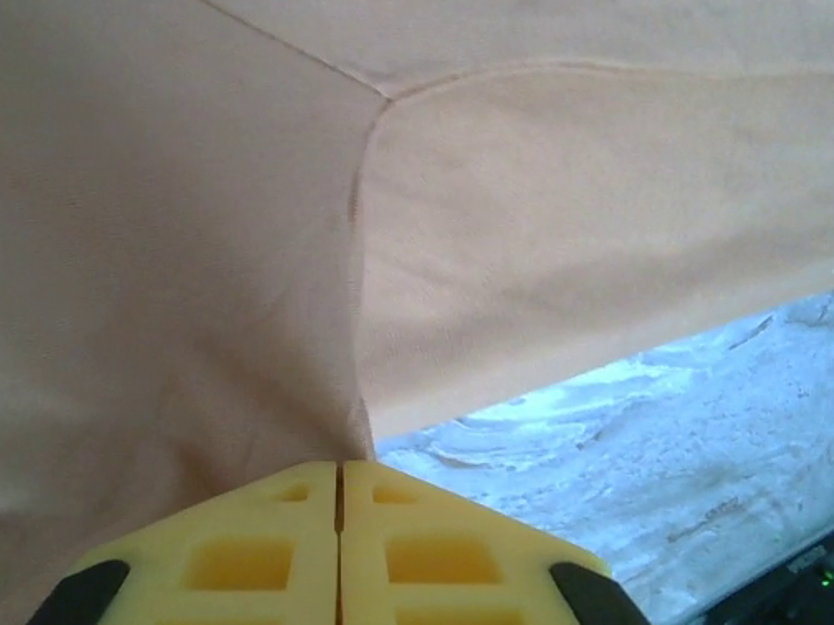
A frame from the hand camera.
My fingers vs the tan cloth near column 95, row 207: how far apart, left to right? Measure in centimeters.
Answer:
left by 3.7 centimeters
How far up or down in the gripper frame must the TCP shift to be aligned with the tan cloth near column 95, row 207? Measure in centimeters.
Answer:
up by 3.5 centimeters
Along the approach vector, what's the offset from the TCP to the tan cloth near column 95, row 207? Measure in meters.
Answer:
0.023 meters
